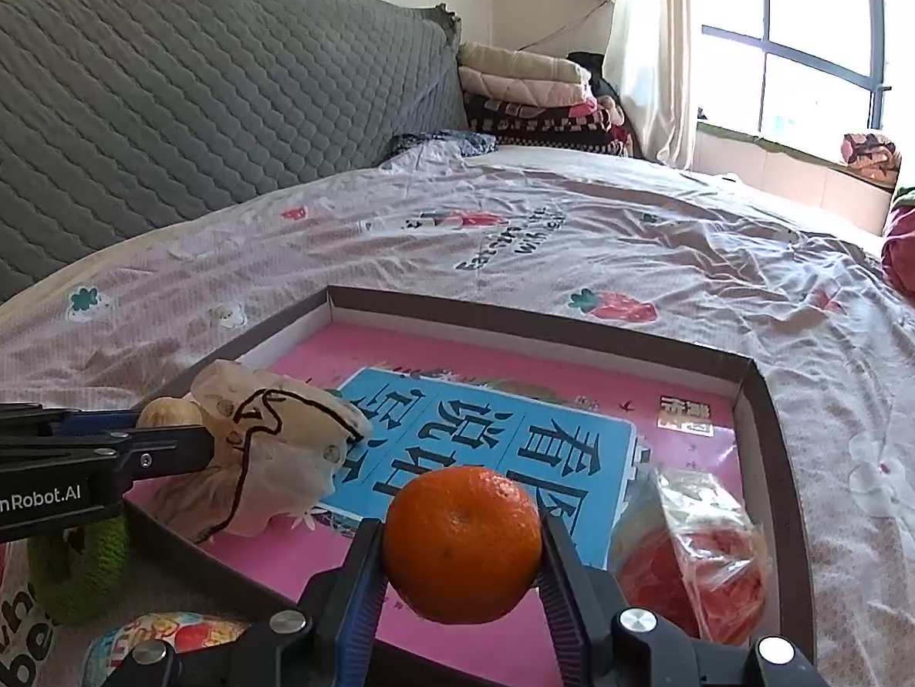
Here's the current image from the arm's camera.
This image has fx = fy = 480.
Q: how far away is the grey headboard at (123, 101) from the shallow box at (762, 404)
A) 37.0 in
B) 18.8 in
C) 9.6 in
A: A
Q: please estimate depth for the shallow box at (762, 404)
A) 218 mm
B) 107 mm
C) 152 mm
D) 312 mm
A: A
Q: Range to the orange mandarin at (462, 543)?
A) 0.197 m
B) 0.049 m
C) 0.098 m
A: C
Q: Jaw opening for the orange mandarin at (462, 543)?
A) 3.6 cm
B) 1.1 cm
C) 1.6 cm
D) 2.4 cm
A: A
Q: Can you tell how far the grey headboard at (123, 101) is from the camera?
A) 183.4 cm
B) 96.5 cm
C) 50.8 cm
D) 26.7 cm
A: C
